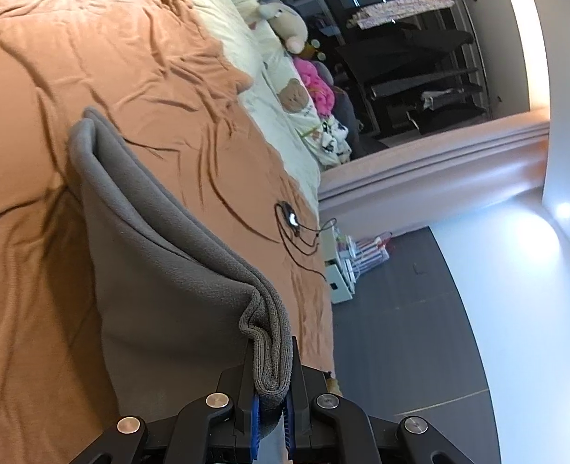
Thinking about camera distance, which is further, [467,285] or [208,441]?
[467,285]

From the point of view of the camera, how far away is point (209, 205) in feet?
1.752

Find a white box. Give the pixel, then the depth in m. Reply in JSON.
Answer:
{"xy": [337, 277], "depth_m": 1.776}

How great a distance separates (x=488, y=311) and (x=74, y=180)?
1975 millimetres

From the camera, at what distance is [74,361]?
18.5 cm

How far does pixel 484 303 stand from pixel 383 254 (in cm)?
80.3

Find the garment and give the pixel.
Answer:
(170, 281)

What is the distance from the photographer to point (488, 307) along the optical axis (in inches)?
56.23

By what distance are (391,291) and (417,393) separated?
0.725 m

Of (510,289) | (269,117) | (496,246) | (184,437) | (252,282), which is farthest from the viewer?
(496,246)

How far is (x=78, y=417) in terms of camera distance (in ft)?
0.527

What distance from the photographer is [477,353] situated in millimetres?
1274

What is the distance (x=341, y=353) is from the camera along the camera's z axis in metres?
1.686

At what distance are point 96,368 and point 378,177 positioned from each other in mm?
1724

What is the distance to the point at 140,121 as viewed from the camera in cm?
40.1

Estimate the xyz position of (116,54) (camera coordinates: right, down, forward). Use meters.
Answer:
(-0.287, -0.329, 0.374)

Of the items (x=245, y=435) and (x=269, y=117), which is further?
(x=269, y=117)

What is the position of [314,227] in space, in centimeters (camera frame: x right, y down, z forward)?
(11.7, -1.9, 112.9)

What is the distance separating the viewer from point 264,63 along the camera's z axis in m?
1.348
